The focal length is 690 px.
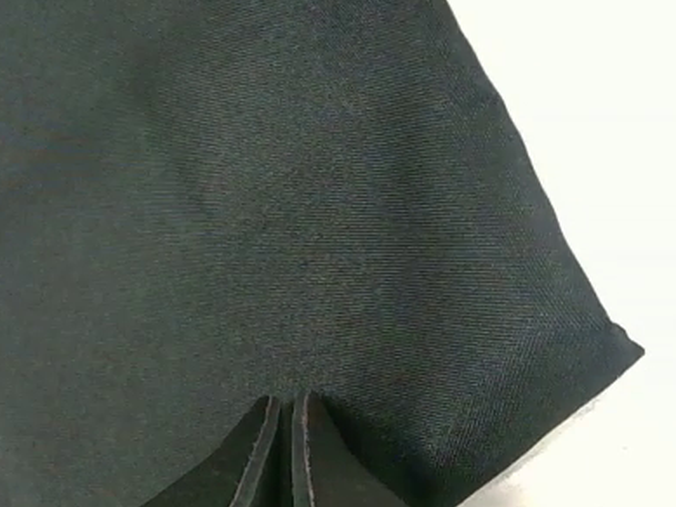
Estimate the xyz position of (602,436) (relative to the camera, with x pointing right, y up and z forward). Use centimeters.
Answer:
(4.6, -3.2, 11.8)

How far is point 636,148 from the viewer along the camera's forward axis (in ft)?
0.39

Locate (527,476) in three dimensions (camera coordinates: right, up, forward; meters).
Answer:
(0.035, -0.041, 0.125)

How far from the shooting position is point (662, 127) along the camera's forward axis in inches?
4.56

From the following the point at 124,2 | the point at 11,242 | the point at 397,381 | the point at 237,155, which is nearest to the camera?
the point at 397,381

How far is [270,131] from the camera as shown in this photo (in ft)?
0.48

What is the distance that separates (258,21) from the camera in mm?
150

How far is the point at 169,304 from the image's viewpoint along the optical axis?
164 millimetres

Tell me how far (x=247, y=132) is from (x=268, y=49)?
1.8 cm

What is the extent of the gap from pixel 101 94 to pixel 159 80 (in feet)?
0.07

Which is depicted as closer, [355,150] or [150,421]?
[355,150]

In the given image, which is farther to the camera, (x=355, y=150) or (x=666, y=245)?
(x=355, y=150)

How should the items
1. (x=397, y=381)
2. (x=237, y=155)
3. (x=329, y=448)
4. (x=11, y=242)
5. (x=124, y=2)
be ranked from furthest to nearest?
1. (x=11, y=242)
2. (x=124, y=2)
3. (x=237, y=155)
4. (x=397, y=381)
5. (x=329, y=448)

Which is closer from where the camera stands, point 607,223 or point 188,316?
point 607,223

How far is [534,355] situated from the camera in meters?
0.12

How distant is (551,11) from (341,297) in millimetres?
64

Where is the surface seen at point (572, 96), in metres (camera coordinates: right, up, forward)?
(0.041, 0.027, 0.123)

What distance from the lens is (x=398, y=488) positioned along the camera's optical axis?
0.290 feet

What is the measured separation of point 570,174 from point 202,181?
79 millimetres

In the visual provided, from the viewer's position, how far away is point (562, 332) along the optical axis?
0.12 metres

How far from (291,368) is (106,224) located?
0.218 ft

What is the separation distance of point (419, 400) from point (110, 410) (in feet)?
0.29

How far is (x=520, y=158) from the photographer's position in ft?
0.41
